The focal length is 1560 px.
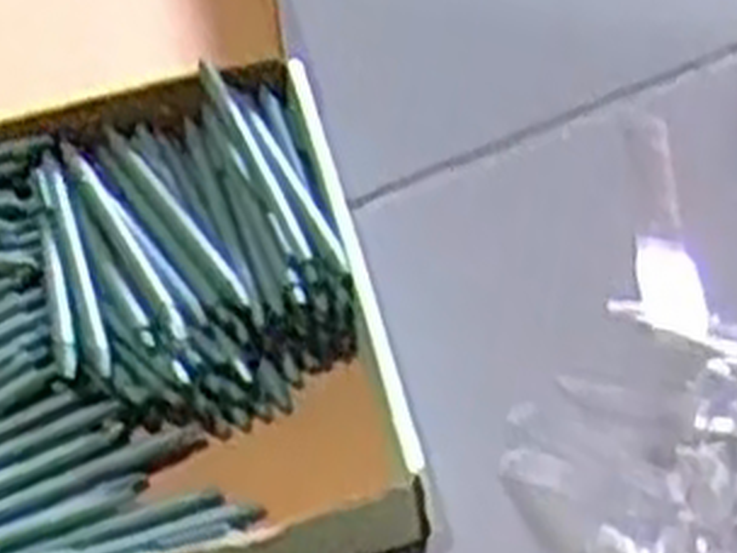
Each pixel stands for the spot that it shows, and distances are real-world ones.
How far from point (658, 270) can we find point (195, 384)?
0.205 meters

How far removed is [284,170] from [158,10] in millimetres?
156

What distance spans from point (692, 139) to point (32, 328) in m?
0.321

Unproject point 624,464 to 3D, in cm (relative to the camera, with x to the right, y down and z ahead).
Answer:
(10.6, 7.7, 64.4)

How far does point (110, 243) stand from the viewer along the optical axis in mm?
709

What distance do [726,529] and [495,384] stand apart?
11.9 centimetres

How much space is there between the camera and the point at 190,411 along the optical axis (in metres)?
0.675

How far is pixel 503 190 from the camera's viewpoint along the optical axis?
2.576 ft

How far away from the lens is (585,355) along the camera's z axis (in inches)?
27.16

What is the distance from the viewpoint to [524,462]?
2.149 ft

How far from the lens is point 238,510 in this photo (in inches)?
25.96

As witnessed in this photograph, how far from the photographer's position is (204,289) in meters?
0.687

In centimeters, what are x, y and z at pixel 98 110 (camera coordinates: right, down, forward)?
(-12.9, -8.0, 74.5)

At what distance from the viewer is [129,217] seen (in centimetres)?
71.8

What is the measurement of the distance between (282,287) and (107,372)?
8.4 centimetres

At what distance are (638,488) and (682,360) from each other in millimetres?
60

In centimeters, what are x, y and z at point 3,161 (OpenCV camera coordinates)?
(-17.3, -5.5, 74.2)

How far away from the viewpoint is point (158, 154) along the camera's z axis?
0.733 metres
